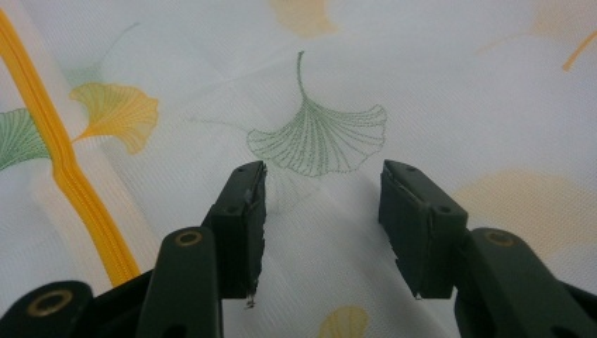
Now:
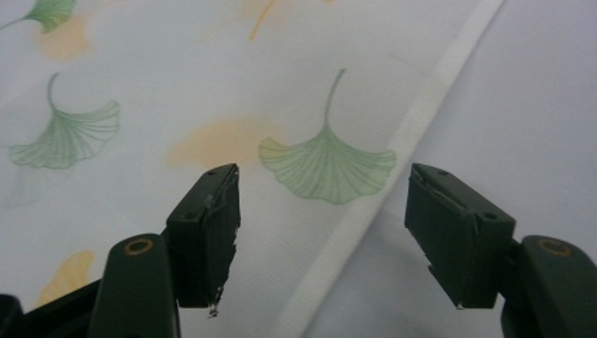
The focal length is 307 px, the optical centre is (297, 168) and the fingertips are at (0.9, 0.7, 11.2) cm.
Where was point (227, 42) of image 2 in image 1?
[520, 62]
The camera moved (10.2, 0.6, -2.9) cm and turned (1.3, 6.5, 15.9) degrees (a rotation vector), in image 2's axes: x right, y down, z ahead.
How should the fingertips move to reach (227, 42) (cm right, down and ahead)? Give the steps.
In image 1: (520, 62)
Lens distortion: small
With the camera's turn undone = (520, 62) rotated by (-1.3, -6.5, -15.9) degrees = (437, 28)
Disparity in x = 437 − 227 = 210 px
Pixels from centre = 437 − 297 = 140 px
Depth = (focal length × move right − pixels from centre × move ahead) / disparity = (307 × 10.2 − 140 × (-2.9)) / 210 = (3131.4 − (-406)) / 210 = 3537.4 / 210 = 16.8 cm
Right of the camera = (x − centre x) × depth / focal length = (227 − 297) × 16.8 / 307 = -3.8 cm
Down from the camera = (y − centre y) × depth / focal length = (42 − 168) × 16.8 / 307 = -6.9 cm
From the fingertips = (right, down, depth) − fingertips = (-3.8, -6.9, 16.8) − (0.9, 0.7, 11.2) = (-4.7, -7.6, 5.6) cm
Would the fingertips close on that exact spot? no
